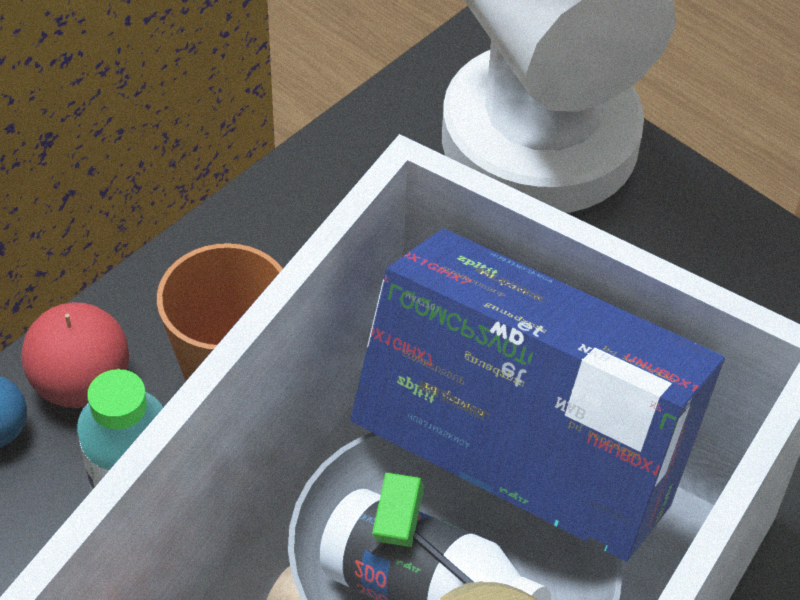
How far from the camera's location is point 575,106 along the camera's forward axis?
3.485 ft

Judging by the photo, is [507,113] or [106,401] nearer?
[106,401]

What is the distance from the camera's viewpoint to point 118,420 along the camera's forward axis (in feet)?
2.994

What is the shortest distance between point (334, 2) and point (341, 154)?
3.873 feet

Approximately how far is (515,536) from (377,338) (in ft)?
0.461

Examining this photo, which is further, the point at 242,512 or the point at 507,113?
the point at 507,113

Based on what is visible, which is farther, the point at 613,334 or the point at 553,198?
the point at 553,198

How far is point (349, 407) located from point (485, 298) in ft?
0.612

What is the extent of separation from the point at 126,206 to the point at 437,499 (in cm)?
62.0

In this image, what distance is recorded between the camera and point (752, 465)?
81.6cm

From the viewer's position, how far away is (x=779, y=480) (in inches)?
35.35

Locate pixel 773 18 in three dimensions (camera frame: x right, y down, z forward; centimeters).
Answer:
(49.8, -37.5, 230.1)

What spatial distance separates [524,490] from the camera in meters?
0.886

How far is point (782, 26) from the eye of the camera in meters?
2.292

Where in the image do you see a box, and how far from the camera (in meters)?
[533,390], 0.861 meters

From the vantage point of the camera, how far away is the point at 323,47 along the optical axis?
7.375 feet

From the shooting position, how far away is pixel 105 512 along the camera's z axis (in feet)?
2.598

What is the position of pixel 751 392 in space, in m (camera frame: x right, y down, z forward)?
(0.184, 0.048, 0.904)
